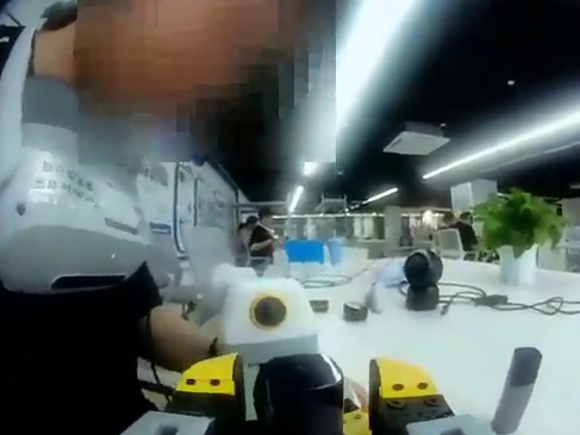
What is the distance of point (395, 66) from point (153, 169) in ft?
8.774

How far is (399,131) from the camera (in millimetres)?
3343

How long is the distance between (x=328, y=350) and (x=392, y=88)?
3.039m

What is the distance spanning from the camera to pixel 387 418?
0.049 metres

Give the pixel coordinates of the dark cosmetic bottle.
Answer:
(305, 428)

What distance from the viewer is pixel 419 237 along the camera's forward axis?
184.06 inches

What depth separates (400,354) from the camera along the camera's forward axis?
29.5cm

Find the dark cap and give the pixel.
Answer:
(524, 366)

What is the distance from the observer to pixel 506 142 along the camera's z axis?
272.5 cm

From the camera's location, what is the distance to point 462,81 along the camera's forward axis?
2.050 metres

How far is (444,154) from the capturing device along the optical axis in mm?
3887

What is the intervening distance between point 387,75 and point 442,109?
40.38 inches

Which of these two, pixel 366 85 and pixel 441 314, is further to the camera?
pixel 366 85

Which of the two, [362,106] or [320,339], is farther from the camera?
[362,106]

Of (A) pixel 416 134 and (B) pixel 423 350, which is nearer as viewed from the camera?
(B) pixel 423 350

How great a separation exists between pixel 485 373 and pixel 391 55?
2672 mm

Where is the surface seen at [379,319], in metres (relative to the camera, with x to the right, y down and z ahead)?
(0.180, 0.208, 0.460)

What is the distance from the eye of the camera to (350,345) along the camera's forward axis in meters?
0.354

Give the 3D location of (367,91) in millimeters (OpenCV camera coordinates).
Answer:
(898, -1568, 2705)
